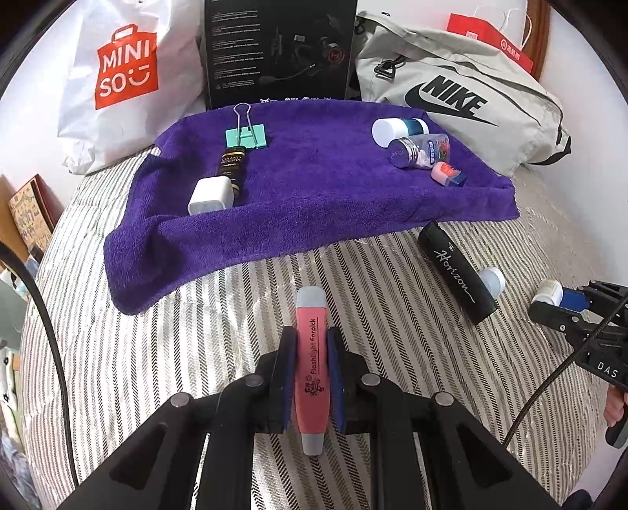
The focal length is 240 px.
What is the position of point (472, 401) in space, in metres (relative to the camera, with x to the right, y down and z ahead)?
(0.098, 0.077, 0.105)

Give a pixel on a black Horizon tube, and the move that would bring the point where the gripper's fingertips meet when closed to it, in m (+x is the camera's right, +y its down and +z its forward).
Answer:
(457, 273), offset (0.100, -0.034, 0.010)

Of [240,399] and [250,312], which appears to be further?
[250,312]

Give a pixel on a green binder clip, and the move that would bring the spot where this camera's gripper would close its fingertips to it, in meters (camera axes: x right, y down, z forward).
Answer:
(247, 135), offset (-0.065, -0.178, 0.087)

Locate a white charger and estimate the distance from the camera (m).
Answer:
(210,195), 0.145 m

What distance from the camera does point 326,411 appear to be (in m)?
0.097

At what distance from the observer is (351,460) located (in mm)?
91

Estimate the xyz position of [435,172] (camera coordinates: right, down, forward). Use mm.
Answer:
(129, -102, 208)

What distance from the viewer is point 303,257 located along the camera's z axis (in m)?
0.157

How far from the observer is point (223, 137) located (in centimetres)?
23.2

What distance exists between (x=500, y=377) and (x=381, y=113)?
0.334 meters

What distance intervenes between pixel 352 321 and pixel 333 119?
0.262 m

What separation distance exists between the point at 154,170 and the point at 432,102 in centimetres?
36.1

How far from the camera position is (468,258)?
0.168 meters

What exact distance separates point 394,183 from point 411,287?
0.110 metres

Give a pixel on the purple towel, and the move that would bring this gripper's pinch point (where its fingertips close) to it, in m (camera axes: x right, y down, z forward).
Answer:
[314, 196], offset (0.003, -0.079, 0.006)

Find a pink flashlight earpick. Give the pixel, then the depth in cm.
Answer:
(311,367), 10.6 cm

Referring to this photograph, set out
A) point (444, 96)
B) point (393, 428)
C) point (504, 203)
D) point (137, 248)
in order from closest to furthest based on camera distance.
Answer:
point (393, 428), point (137, 248), point (504, 203), point (444, 96)

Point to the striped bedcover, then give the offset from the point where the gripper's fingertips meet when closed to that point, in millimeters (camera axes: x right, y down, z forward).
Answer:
(196, 345), offset (-63, 6, -10)

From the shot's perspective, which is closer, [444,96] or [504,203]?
[504,203]

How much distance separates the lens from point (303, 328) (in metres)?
0.117

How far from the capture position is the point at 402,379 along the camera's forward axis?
0.116m

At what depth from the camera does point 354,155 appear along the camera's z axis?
229mm
